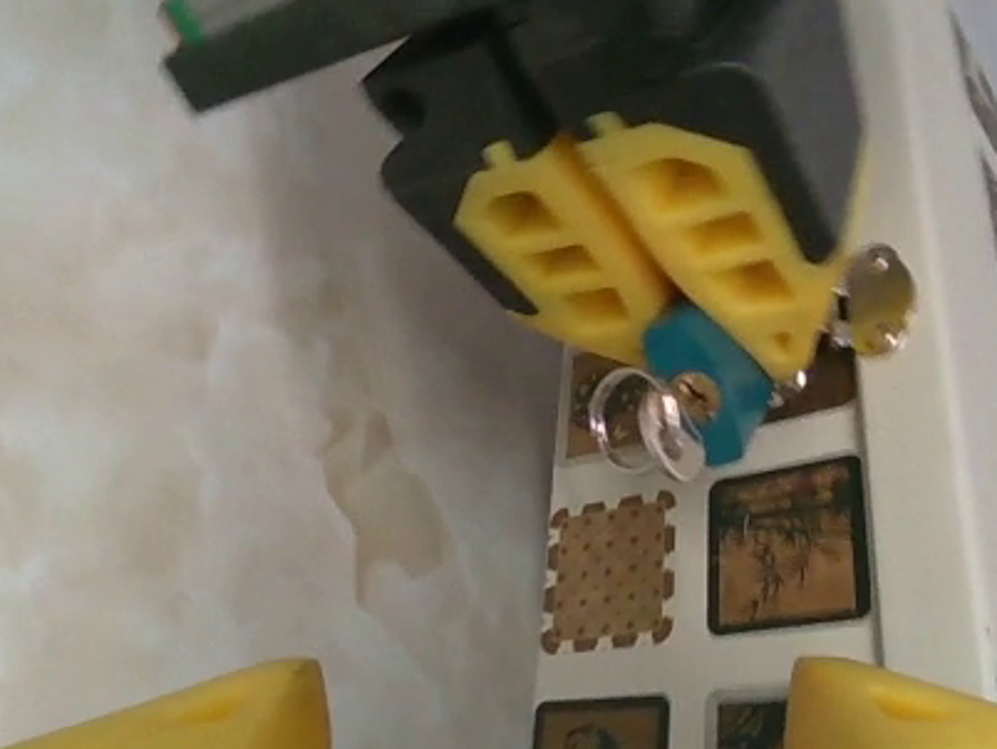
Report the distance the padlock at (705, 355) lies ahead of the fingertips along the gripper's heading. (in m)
0.066m.
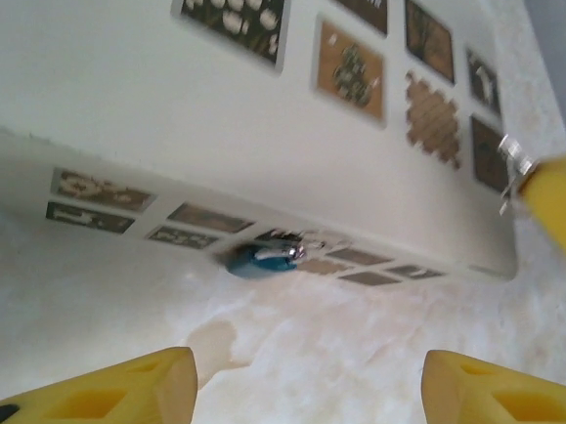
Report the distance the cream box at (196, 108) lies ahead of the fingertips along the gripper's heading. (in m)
0.043m.
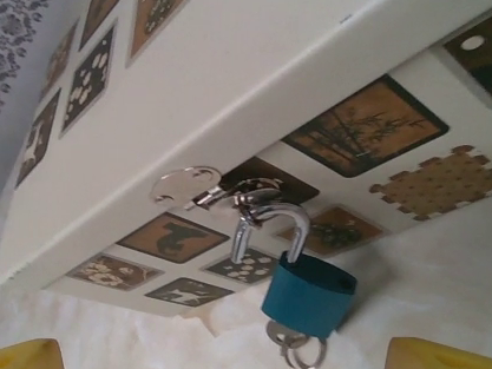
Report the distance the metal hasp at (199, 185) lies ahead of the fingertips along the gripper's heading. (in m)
0.038m.
